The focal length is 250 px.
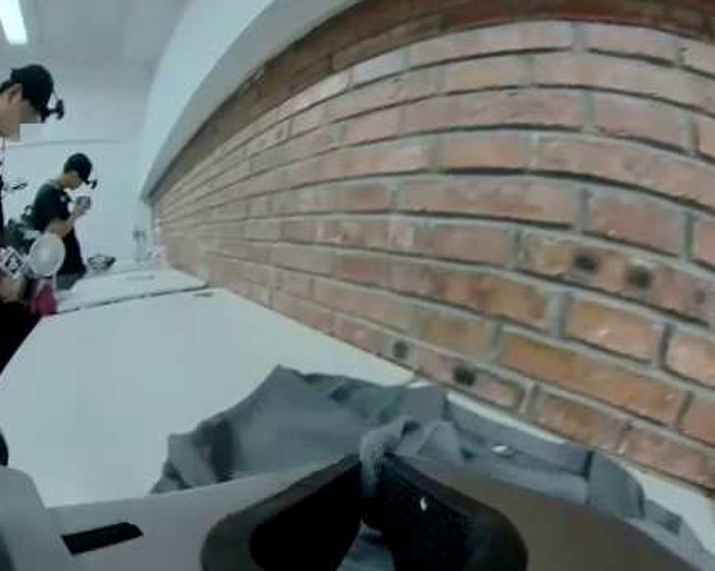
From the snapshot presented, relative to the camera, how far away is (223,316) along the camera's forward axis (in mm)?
572

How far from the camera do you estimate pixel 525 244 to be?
258 millimetres

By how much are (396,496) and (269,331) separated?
473 mm

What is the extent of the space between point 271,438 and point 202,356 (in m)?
0.248

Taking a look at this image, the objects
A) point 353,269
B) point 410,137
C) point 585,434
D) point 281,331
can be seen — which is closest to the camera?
point 585,434

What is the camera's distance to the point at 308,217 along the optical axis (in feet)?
1.681

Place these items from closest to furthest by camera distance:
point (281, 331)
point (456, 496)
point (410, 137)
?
point (456, 496), point (410, 137), point (281, 331)

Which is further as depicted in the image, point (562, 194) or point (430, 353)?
point (430, 353)

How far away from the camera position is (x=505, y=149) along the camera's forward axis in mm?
265

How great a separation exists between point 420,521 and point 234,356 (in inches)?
15.57

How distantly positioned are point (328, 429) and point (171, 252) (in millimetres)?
1926

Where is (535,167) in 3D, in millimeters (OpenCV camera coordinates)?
(196, -141, 244)

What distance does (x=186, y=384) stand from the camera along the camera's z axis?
0.288 m

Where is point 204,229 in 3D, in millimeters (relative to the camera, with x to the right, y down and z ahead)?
(-630, -250, 982)

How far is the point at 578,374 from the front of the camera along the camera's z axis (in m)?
0.213

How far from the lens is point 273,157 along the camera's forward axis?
0.593m

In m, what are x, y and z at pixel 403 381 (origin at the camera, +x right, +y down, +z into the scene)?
(0.067, 0.139, 0.345)

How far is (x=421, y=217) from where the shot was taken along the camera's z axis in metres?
0.346

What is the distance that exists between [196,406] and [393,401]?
0.236m

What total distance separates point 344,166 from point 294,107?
247 mm

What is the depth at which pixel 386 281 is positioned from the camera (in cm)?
39.2

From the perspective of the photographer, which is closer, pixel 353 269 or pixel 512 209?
pixel 512 209

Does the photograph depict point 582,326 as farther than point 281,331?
No
